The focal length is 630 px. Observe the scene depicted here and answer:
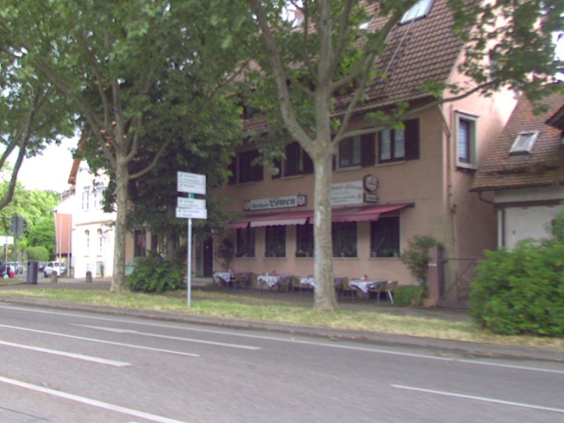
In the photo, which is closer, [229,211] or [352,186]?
[352,186]

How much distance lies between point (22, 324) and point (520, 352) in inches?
367

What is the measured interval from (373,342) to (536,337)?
290cm

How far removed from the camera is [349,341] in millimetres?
12065

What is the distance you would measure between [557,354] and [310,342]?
12.8 ft

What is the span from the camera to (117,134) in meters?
20.3

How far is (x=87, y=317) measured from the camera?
15.0 metres

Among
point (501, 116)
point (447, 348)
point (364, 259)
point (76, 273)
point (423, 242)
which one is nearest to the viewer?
point (447, 348)

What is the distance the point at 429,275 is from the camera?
21.1m

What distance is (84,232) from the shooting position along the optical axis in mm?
51008

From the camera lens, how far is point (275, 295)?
24.3 m

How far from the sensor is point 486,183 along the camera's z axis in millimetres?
20286

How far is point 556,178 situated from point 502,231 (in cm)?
220

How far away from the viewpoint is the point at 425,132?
21724mm

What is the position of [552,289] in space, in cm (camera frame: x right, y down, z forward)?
(472, 136, 1203)

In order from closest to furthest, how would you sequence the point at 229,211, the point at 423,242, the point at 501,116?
the point at 423,242 < the point at 501,116 < the point at 229,211

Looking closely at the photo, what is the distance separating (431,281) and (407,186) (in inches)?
138

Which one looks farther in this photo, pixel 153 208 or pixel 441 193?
pixel 153 208

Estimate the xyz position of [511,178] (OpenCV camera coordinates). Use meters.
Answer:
(6.69, -0.93, 20.01)

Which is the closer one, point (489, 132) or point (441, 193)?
point (441, 193)

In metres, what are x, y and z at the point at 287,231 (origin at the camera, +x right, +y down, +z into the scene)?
(0.17, 0.80, 25.60)

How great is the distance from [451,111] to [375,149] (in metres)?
2.81

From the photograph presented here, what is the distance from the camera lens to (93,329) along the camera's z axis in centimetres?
1212
